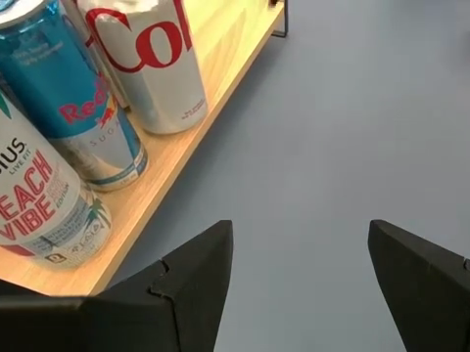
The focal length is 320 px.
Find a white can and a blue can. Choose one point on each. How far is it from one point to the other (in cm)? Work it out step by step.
White can: at (138, 28), depth ≈ 19.3 cm
Blue can: at (19, 30), depth ≈ 14.4 cm
Gap across the image ≈ 4.2 cm
Depth gap = 19.3 − 14.4 = 4.9 cm
Distance = √(gap across the image² + depth gap²) = √(4.2² + 4.9²) = 6.5 cm
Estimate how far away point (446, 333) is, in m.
0.066
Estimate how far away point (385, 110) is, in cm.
34.4
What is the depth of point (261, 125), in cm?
33.7
